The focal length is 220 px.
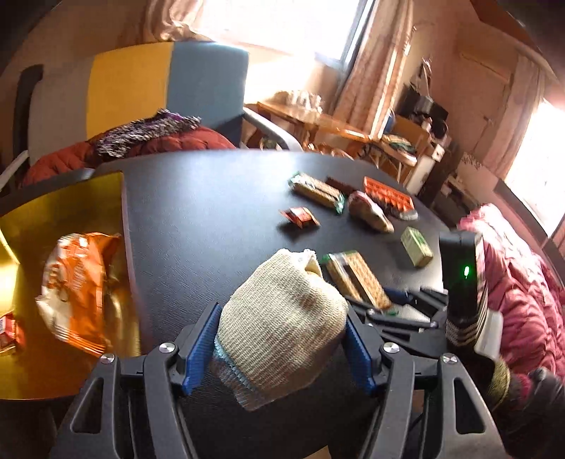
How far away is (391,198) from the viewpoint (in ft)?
1.511

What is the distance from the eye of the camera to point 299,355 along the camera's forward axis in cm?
9.1

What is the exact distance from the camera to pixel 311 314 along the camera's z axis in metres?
0.096

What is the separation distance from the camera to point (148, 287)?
0.193m

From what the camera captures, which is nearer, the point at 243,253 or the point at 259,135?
the point at 243,253

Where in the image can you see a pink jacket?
[519,282]

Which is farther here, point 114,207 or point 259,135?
point 259,135

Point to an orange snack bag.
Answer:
(78, 282)

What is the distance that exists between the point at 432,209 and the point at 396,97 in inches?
53.38

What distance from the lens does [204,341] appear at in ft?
0.287

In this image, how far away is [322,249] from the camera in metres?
0.300

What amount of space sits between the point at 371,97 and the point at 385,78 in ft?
0.671

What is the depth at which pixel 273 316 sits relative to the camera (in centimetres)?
10.0

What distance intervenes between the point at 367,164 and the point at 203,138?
559 millimetres

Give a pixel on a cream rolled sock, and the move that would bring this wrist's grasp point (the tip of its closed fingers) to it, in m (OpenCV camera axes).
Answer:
(279,321), offset (0.001, 0.000, -0.033)

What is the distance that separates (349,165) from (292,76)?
1.021 metres

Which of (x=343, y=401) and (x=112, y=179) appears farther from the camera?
(x=112, y=179)

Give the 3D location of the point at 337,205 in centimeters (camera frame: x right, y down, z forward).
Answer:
(11.2, -7.7, 38.9)

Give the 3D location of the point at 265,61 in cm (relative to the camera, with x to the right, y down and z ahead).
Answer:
(-7.6, -114.1, 97.2)

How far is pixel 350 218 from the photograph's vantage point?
1.257 ft
